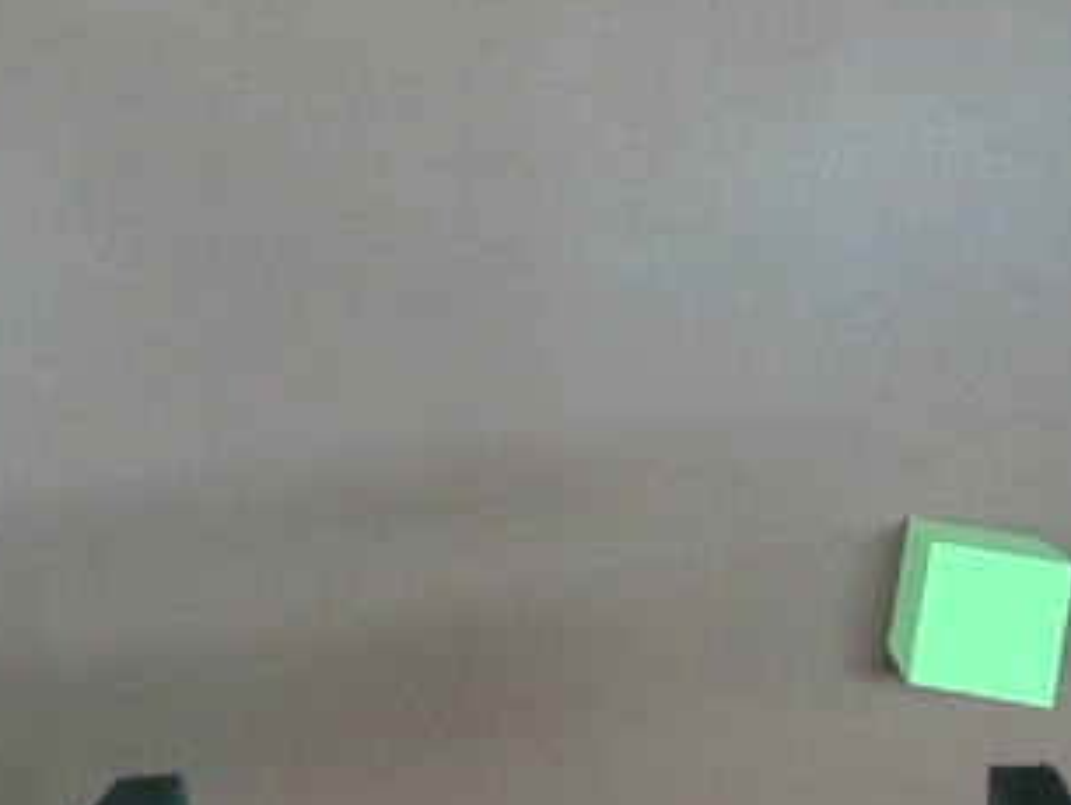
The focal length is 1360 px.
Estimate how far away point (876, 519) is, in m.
0.61
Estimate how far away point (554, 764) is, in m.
0.61
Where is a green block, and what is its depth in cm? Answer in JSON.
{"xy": [981, 607], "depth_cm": 55.0}
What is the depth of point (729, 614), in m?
0.61
